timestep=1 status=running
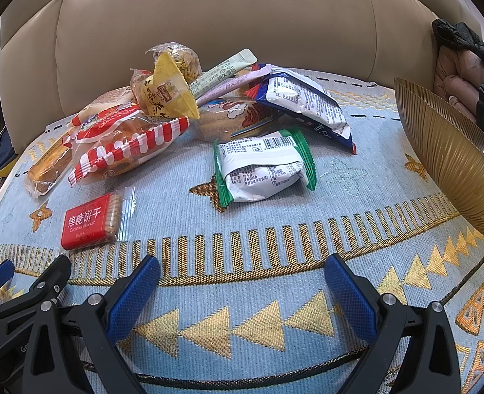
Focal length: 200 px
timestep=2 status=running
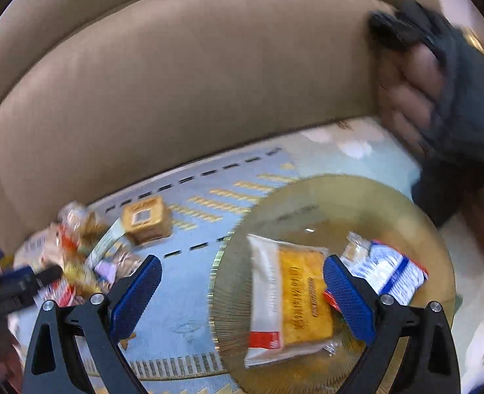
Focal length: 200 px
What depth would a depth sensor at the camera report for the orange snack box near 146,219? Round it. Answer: 26 cm.
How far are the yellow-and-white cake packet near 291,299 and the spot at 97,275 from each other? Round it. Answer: 26 cm.
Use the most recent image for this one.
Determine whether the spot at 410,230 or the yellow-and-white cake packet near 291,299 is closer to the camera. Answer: The yellow-and-white cake packet near 291,299.
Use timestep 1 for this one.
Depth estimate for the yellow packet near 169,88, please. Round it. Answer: 14 cm.
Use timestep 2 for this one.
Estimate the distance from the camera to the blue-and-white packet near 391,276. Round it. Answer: 16 cm.
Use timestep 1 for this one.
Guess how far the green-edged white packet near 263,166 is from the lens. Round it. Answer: 13 cm.
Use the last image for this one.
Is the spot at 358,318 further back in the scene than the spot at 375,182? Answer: No.
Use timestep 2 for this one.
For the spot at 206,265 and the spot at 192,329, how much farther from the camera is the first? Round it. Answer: 5 cm.
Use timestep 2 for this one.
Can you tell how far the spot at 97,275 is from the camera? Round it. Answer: 22 cm.
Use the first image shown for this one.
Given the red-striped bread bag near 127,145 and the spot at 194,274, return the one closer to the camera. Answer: The spot at 194,274.
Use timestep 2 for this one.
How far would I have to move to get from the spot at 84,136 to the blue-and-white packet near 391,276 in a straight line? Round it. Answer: 48 cm.
